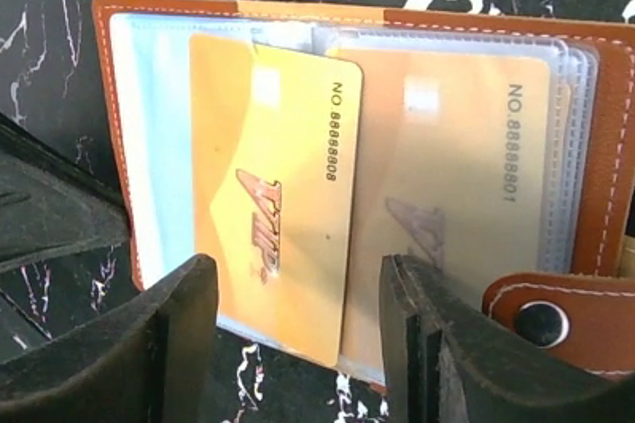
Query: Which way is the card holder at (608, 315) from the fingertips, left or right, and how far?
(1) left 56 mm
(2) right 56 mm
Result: (2)
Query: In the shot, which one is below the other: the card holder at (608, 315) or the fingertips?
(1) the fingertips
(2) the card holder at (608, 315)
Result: (2)
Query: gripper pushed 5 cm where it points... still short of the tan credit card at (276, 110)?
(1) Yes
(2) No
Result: (2)
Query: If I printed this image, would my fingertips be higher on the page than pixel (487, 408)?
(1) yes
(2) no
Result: (1)
